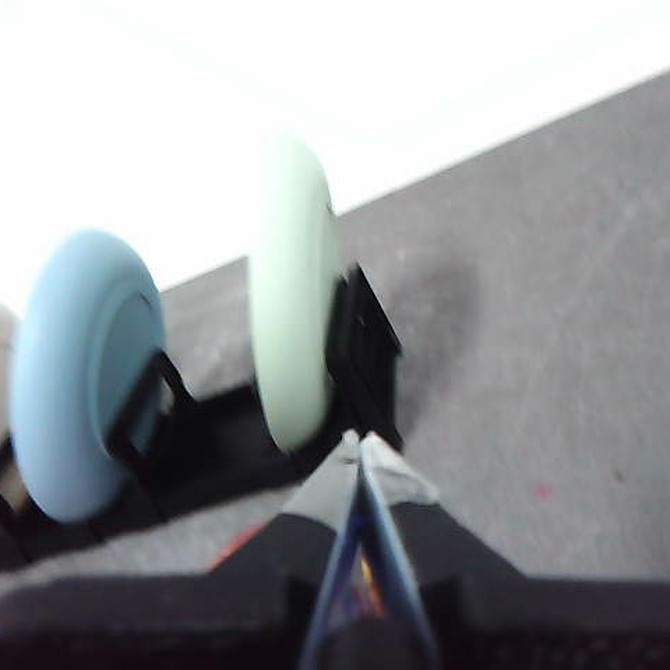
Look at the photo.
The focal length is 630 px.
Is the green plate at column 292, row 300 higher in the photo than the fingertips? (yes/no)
Yes.

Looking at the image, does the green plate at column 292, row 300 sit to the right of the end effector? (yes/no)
no

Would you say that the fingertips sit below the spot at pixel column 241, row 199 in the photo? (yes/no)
Yes.

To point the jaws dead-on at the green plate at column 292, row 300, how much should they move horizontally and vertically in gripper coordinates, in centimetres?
Left 3.5 centimetres, then down 2.8 centimetres.

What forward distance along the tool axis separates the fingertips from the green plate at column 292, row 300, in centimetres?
About 19.0 centimetres.

